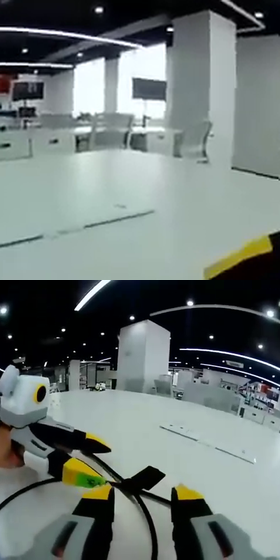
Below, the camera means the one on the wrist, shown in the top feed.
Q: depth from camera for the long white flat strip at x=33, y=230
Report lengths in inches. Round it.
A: roughly 12 in
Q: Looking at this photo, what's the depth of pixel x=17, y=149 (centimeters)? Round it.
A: roughly 216 cm
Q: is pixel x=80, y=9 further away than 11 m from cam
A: no
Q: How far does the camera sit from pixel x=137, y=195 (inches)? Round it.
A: roughly 20 in
